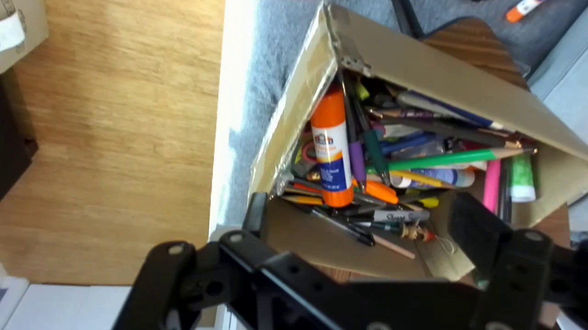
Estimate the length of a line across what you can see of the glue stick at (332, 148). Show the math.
Actual size ≈ 2.6 cm
Edges: (315, 150), (348, 147)
Apparent size = √((348 - 315)² + (150 - 147)²) = 33 px
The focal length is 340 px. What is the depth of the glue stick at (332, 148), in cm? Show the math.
Distance = focal length × actual size / apparent size = 340 × 2.6 / 33 = 26.8 cm
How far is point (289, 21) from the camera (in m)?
0.76
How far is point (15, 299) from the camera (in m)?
2.17
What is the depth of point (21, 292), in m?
2.20
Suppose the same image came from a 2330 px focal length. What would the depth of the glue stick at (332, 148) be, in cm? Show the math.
Distance = focal length × actual size / apparent size = 2330 × 2.6 / 33 = 183.6 cm
